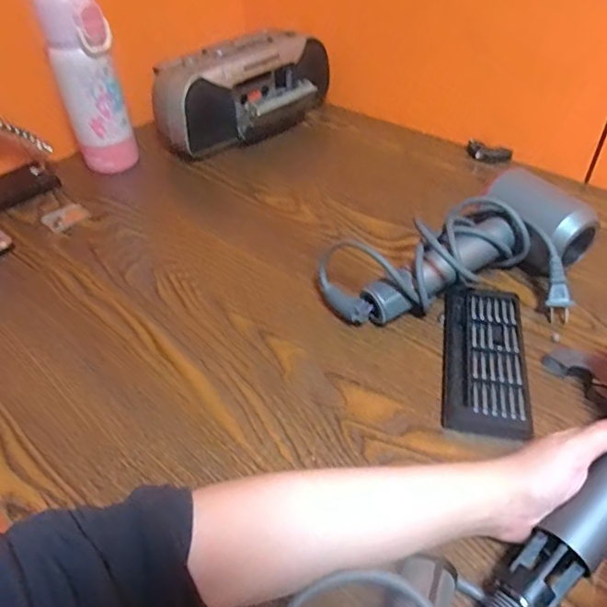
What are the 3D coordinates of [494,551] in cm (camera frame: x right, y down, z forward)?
(12.5, 16.2, 34.1)

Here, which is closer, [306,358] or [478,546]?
[478,546]

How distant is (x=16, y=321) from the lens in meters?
0.51

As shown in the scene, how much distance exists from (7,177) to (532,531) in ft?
2.38

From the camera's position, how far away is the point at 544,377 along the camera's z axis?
43.9cm

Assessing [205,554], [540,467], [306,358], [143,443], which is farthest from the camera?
[306,358]

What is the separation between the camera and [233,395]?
1.438 ft

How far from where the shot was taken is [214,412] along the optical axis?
42.7 centimetres

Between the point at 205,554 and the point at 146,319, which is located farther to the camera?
the point at 146,319

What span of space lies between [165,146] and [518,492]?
24.33 inches

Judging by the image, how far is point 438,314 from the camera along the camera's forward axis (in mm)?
493

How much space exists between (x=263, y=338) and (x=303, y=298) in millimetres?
64

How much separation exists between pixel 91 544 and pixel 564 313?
42.8 cm

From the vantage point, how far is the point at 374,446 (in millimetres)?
398

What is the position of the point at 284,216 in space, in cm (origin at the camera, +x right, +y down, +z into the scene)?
(-2.2, -10.2, 61.4)

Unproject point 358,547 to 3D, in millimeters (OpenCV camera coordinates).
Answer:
(29, 131, 280)

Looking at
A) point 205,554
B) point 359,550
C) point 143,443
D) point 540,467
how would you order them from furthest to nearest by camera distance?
point 143,443 → point 540,467 → point 359,550 → point 205,554

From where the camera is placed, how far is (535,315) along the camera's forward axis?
0.49m

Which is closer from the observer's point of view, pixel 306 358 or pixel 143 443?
pixel 143 443

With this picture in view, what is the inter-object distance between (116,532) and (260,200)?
1.549 ft

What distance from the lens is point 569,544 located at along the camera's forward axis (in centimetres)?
30.4

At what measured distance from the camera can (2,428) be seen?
43.1 centimetres

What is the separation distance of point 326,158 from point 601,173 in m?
0.34
